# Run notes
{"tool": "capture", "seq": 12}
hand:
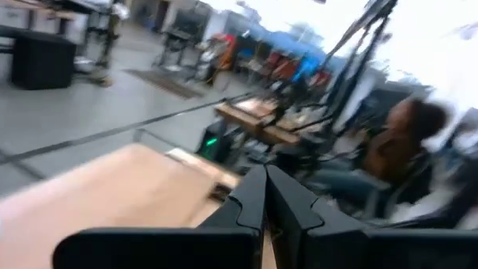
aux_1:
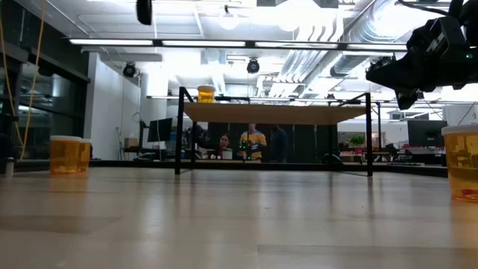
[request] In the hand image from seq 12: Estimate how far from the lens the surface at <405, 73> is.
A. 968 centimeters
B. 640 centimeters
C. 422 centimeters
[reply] C. 422 centimeters
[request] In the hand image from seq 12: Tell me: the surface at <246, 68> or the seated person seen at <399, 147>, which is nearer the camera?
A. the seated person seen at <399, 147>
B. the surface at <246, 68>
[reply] A. the seated person seen at <399, 147>
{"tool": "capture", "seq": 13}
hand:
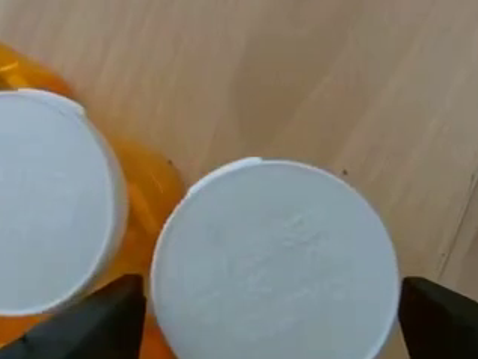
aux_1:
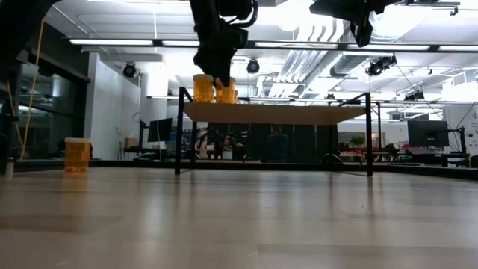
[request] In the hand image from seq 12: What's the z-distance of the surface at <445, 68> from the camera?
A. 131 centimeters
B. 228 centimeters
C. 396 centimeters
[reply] C. 396 centimeters
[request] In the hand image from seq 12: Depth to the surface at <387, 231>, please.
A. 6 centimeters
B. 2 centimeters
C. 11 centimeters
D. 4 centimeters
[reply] D. 4 centimeters
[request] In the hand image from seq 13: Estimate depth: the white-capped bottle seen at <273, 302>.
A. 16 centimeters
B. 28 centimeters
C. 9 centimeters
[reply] C. 9 centimeters
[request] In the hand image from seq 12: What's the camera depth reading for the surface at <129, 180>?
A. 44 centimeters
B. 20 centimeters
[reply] A. 44 centimeters
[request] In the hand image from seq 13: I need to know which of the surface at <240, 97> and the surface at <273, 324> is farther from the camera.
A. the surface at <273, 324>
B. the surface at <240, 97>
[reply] B. the surface at <240, 97>
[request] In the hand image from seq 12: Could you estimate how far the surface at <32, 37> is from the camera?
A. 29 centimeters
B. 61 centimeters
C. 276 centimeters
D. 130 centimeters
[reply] C. 276 centimeters
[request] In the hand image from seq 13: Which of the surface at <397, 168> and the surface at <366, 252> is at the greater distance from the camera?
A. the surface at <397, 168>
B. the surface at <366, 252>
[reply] A. the surface at <397, 168>
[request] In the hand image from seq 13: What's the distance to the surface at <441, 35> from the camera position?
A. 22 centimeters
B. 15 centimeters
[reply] B. 15 centimeters
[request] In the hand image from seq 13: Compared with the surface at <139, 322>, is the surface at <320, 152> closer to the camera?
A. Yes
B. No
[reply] B. No
